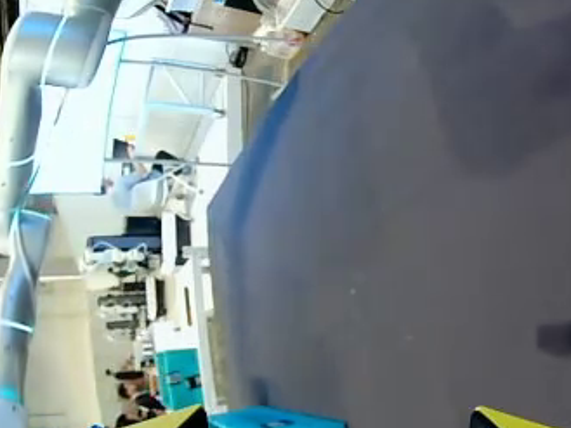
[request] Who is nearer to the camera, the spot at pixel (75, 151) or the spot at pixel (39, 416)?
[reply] spot at pixel (75, 151)
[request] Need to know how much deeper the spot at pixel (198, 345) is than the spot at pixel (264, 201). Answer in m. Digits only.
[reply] 0.71
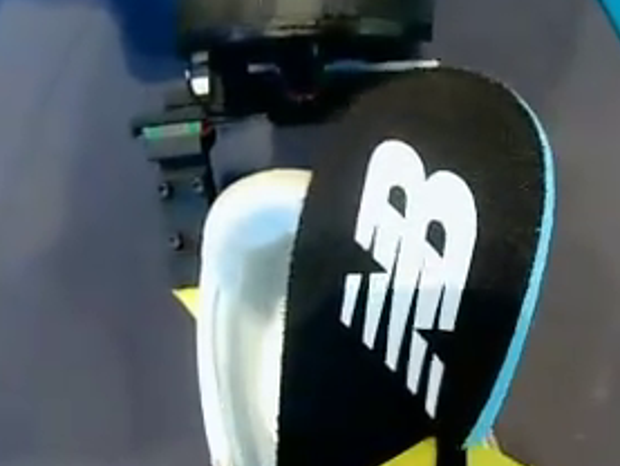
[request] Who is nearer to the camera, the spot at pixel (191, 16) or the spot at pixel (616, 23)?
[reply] spot at pixel (191, 16)
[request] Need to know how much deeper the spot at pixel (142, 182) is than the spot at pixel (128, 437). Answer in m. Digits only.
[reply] 0.04
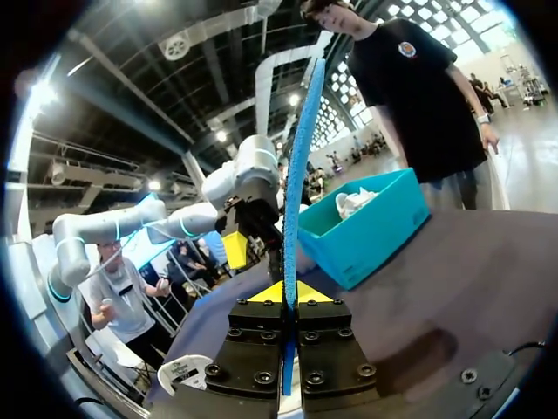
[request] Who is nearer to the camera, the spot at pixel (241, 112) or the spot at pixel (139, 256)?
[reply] spot at pixel (139, 256)
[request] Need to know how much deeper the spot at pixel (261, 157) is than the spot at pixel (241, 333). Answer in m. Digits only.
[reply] 0.30
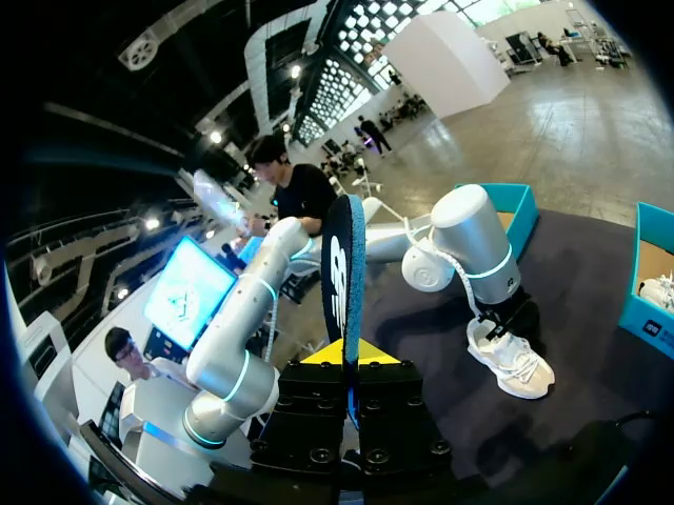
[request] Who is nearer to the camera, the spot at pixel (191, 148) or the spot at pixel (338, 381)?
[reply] spot at pixel (338, 381)
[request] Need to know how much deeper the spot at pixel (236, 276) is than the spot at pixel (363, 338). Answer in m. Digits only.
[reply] 0.96
